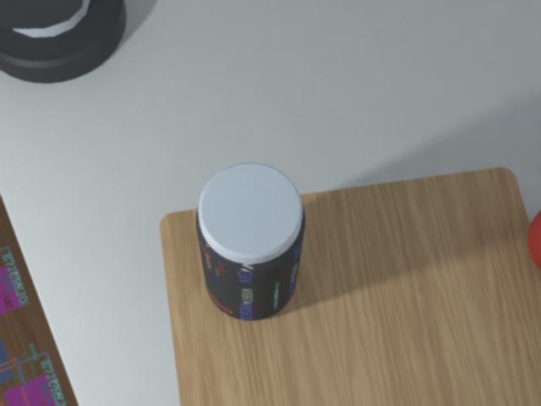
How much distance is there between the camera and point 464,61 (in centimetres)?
79.7

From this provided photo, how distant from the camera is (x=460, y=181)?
29.39 inches

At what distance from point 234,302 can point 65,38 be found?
0.29 metres

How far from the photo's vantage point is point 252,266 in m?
0.57

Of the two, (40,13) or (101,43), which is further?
(101,43)

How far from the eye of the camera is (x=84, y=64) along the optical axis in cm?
76.5

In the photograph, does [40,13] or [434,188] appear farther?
[434,188]

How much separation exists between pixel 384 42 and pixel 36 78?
0.33 metres

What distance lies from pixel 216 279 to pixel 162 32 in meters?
0.29

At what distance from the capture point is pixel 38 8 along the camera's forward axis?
69.2 centimetres

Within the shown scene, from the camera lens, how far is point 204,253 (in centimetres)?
58.7

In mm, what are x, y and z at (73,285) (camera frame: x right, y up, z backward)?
(-164, -69, -703)

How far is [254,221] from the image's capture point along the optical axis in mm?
564

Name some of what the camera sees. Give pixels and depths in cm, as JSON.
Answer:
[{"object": "jar", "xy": [250, 239], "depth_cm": 55.9}]

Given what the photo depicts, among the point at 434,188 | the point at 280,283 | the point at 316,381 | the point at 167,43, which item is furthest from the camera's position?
the point at 167,43

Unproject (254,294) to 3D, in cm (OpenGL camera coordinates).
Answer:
(-1.2, -6.7, -62.1)

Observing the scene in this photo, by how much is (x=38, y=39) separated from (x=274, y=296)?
1.064ft

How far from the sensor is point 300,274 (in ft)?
2.33
